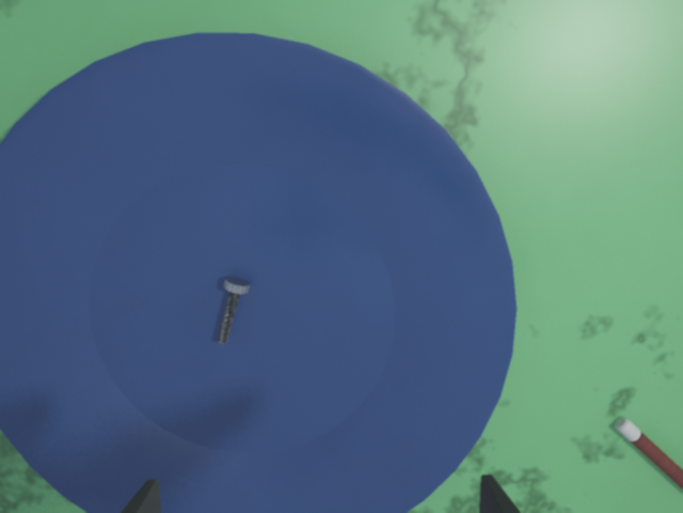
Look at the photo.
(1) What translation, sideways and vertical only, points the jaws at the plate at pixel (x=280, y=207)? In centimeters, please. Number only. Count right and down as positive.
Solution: -2.0, -5.8
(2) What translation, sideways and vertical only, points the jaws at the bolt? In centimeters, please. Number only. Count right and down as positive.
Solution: -4.5, -0.8
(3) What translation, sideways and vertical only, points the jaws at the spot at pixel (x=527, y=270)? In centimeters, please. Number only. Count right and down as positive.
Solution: +9.8, -2.7
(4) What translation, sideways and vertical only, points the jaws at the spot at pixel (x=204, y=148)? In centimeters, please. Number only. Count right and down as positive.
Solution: -5.3, -8.5
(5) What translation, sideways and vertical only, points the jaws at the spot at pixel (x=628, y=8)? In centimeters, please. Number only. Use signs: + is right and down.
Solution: +13.1, -14.4
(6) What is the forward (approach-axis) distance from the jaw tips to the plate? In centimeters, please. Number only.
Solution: 13.3
